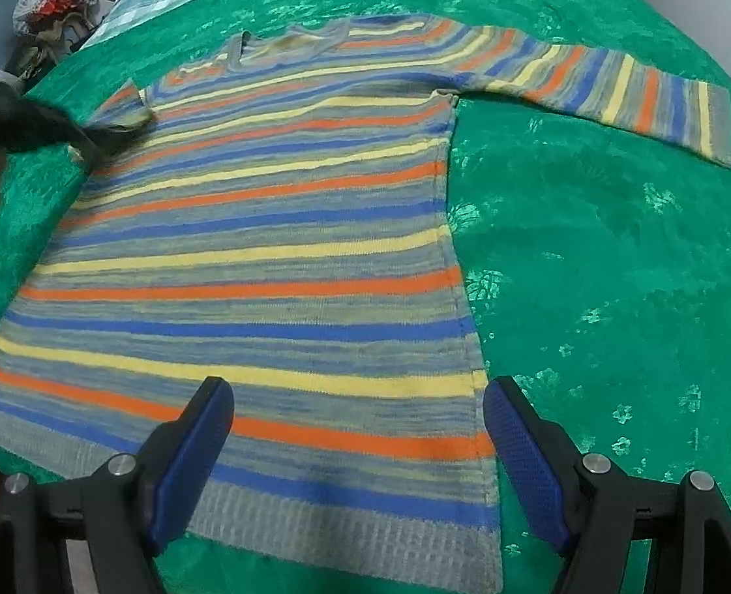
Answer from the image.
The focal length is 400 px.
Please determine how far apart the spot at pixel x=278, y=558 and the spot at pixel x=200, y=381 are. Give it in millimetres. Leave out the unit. 97
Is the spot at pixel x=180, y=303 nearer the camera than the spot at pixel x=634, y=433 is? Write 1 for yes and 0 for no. 0
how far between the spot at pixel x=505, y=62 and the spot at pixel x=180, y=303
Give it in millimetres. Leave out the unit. 325
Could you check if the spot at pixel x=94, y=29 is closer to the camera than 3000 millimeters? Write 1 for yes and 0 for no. 1
